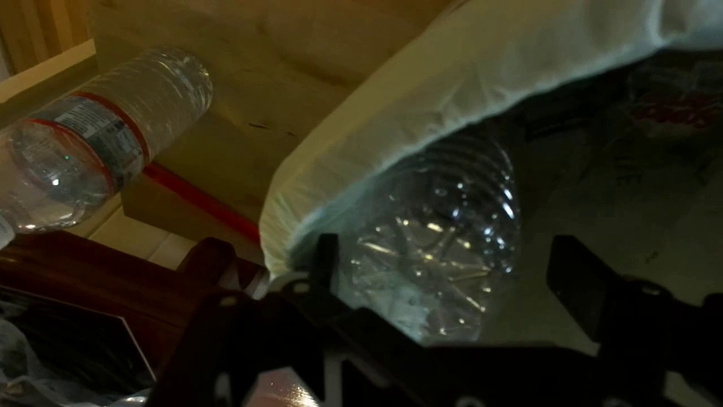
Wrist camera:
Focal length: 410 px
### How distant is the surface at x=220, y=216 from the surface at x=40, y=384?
Just about 206 mm.

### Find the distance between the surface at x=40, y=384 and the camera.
Around 292 mm.

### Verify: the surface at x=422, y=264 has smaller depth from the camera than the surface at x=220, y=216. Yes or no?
Yes.

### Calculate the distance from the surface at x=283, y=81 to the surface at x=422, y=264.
roughly 227 mm

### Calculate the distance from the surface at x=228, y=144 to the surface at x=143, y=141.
118 mm or so.

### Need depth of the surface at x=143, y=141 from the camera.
It's 275 mm away.

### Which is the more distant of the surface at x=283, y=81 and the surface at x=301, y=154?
I think the surface at x=283, y=81.

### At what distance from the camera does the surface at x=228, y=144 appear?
That's 390 mm.

